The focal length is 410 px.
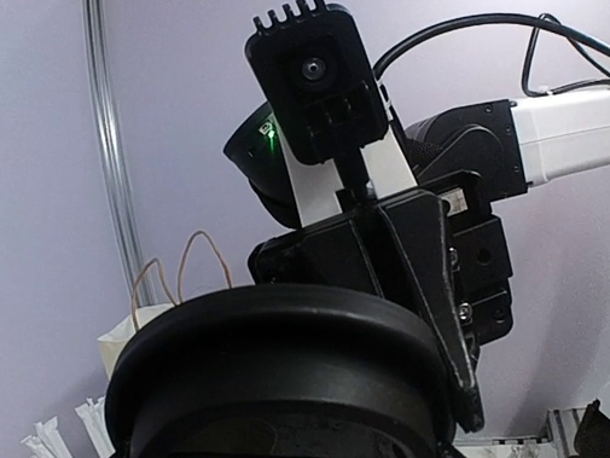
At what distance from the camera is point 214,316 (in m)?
0.072

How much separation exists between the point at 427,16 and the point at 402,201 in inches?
19.06

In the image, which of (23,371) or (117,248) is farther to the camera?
(117,248)

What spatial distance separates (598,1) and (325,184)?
0.559 meters

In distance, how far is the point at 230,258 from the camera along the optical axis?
68.9cm

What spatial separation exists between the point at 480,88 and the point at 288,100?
1.536 ft

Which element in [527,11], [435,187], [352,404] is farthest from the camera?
[527,11]

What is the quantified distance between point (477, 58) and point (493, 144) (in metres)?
0.367

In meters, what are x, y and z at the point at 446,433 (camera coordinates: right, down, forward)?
(0.033, 0.046, 0.082)

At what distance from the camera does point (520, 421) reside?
542mm

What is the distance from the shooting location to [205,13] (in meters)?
0.622

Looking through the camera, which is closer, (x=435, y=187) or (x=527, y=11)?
(x=435, y=187)

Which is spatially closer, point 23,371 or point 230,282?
point 23,371

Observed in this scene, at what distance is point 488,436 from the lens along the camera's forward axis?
0.564m

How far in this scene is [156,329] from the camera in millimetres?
74

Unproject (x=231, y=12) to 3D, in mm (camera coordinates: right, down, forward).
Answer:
(-117, -360, 606)

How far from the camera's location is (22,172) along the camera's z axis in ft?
1.800

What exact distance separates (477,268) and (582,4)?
52.1 cm

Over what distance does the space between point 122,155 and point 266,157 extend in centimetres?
62.9

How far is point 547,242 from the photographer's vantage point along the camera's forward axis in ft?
1.624

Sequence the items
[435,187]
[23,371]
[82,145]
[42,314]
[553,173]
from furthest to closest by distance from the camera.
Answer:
[82,145]
[42,314]
[23,371]
[553,173]
[435,187]

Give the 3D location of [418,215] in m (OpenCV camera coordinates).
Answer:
(0.036, -0.004, 0.126)

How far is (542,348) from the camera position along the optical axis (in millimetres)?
516
